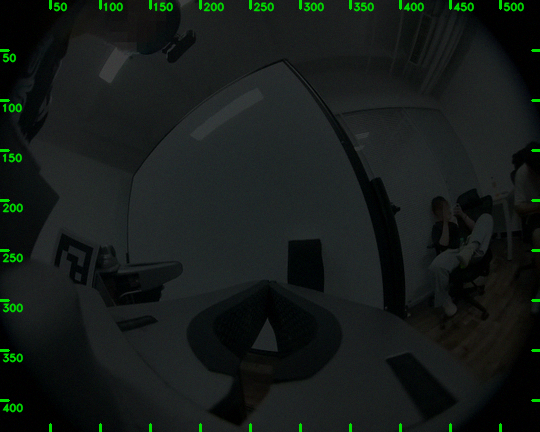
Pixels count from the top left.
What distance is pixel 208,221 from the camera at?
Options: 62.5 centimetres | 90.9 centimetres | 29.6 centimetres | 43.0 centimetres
29.6 centimetres

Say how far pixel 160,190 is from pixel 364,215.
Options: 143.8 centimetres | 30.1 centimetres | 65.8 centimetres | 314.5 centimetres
65.8 centimetres

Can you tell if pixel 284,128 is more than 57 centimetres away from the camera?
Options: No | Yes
No

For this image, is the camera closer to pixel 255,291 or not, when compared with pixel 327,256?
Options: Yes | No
Yes

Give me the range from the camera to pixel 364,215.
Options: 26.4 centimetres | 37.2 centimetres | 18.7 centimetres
18.7 centimetres

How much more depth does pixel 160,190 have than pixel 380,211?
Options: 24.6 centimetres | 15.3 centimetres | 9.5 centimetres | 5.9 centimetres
24.6 centimetres

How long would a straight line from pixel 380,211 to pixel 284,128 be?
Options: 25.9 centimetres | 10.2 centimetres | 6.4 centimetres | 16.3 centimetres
25.9 centimetres

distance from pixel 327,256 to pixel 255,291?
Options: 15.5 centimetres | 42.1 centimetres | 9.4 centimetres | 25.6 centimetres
15.5 centimetres

